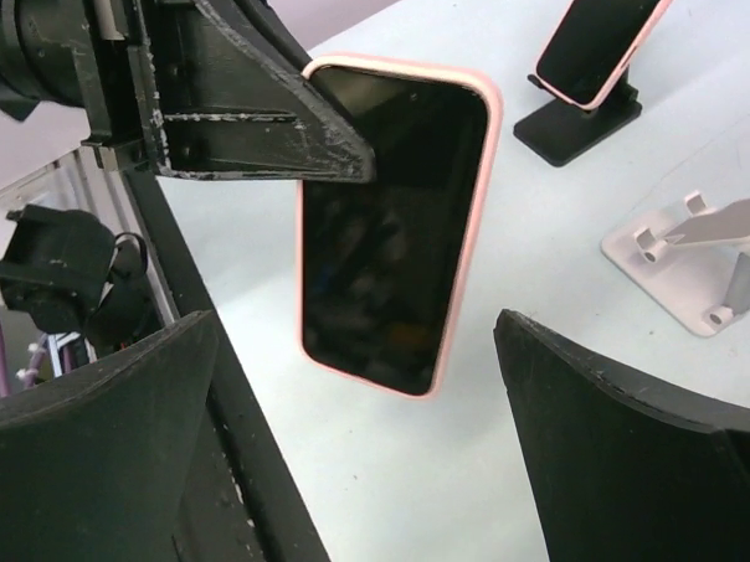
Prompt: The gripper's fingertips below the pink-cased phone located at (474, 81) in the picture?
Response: Yes.

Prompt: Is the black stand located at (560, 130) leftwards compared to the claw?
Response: No.

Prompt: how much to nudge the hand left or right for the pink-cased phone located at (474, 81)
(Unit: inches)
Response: 1.6 inches to the right.

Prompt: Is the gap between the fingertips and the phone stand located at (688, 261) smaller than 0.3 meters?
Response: No.

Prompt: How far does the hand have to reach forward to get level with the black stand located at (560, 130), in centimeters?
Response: 33.9 centimeters.

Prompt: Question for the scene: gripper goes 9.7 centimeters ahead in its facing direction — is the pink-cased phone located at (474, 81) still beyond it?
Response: No.

